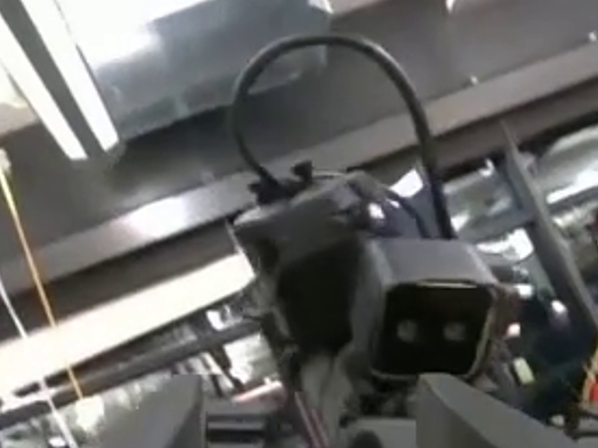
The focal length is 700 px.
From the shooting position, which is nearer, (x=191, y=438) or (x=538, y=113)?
(x=191, y=438)

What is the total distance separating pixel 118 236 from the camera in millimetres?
3443

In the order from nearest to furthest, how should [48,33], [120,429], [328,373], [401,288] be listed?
[120,429], [401,288], [328,373], [48,33]

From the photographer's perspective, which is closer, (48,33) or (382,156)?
(48,33)

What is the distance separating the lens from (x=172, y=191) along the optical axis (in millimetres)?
3514

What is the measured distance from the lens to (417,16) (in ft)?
12.468

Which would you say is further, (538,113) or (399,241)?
(538,113)

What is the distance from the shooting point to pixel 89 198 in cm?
348.5

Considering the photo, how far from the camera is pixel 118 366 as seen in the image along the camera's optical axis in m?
3.396

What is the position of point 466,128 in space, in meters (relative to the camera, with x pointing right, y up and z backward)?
(0.858, 0.483, -3.725)

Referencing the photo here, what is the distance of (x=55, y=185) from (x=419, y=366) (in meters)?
3.475

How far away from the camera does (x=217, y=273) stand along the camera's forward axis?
11.510 feet

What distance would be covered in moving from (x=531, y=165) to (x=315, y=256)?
12.096ft

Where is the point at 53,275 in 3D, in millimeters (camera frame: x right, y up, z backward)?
(-1227, -260, -3403)

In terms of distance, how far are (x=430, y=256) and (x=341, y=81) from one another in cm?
349.6

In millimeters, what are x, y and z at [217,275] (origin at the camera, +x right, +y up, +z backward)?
(-413, -266, -3507)

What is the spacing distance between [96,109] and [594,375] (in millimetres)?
2257

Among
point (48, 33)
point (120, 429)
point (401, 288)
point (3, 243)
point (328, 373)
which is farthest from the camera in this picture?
point (3, 243)

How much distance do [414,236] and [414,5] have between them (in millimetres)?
3720

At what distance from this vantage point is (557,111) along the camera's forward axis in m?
3.764

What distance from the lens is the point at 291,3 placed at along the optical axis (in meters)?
3.006

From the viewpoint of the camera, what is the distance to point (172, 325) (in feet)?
11.370

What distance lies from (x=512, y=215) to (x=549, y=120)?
530 mm
